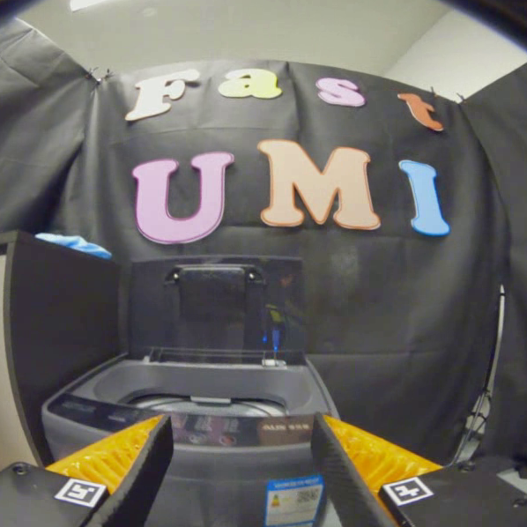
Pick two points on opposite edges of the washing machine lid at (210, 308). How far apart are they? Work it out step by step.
Physical size ~ 40.2 cm
Edge pixels: (129, 308), (303, 310)
Size in pixels = sqrt((303 - 129)**2 + (310 - 308)**2) = 174 px
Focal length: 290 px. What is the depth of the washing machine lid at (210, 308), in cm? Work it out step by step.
Depth = focal length * physical size / size in pixels = 290 * 40.2 / 174 = 67.0 cm
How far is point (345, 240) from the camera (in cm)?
75.9
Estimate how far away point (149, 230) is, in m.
0.764
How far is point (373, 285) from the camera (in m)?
0.762
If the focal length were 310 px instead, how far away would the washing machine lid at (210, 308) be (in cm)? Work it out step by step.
Depth = focal length * physical size / size in pixels = 310 * 40.2 / 174 = 71.6 cm
